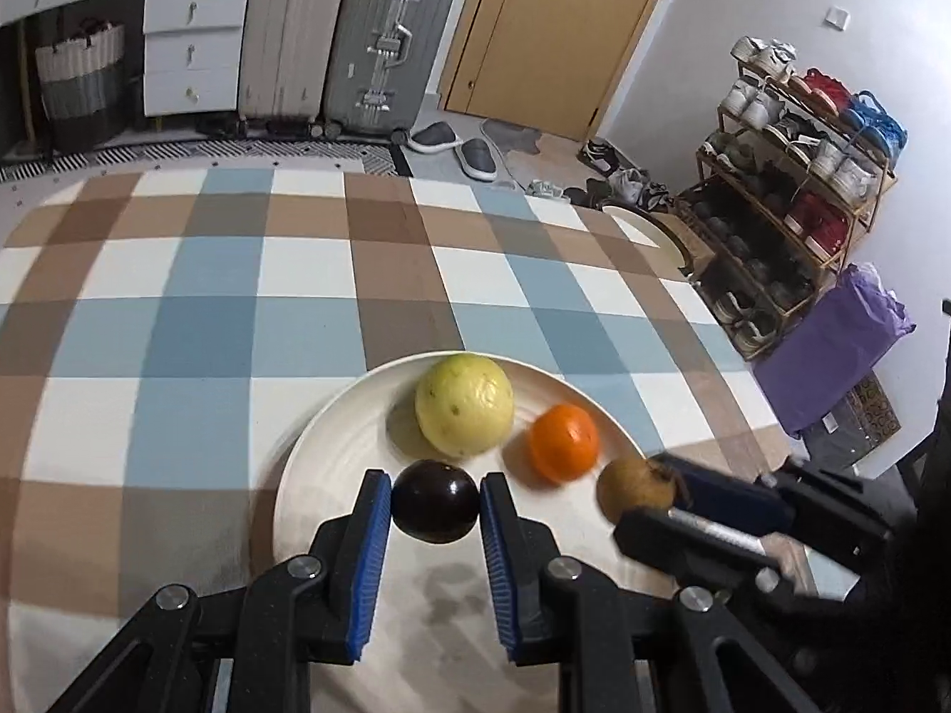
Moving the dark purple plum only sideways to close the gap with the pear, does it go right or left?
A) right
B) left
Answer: A
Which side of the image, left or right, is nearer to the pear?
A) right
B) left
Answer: A
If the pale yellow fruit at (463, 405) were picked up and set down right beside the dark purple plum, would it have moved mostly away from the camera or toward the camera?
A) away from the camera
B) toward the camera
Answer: B
